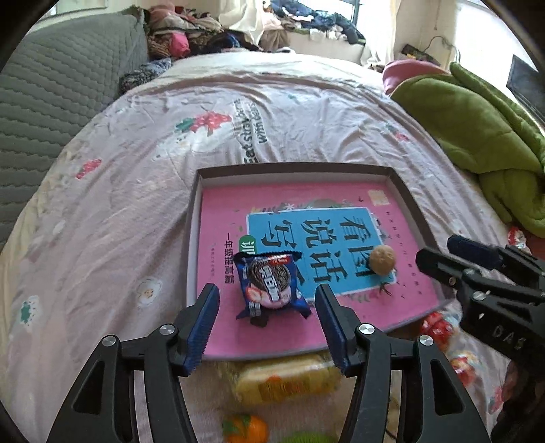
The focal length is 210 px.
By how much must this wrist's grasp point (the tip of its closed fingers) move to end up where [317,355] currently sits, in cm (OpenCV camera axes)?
(3.9, 6.3, 1.6)

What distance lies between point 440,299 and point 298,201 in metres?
0.232

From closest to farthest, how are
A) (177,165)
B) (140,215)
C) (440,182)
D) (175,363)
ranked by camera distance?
(175,363), (140,215), (177,165), (440,182)

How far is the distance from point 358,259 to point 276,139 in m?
0.248

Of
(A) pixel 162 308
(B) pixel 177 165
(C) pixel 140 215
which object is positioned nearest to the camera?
(A) pixel 162 308

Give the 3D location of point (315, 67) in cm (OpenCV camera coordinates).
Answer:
(22.6, -81.9, 77.9)

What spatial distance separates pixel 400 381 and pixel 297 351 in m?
0.126

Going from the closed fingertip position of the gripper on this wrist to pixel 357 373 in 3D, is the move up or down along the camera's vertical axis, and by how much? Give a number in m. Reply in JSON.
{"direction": "down", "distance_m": 0.018}

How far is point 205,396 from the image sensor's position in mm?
144

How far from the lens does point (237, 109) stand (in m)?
0.402

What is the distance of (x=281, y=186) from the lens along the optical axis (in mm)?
282

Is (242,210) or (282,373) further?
(242,210)

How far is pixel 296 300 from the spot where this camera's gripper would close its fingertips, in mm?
61

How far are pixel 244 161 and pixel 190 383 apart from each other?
0.301m

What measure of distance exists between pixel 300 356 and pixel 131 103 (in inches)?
29.83

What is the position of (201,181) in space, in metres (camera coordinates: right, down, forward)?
(-0.090, -0.069, 0.264)

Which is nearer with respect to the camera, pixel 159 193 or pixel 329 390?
pixel 329 390

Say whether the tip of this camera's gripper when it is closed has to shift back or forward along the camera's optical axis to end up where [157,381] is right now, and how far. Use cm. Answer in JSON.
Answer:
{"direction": "back", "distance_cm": 8.3}

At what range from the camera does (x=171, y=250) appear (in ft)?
0.729

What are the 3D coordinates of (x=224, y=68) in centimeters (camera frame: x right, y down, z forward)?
(-20.0, -73.4, 70.5)

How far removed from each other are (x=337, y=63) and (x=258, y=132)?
1.104m

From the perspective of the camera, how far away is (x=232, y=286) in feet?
0.677

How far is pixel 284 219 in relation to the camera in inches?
10.00

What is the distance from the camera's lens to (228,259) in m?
0.222

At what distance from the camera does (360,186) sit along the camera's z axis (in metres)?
0.292

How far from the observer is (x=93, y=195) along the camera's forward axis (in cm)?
25.9
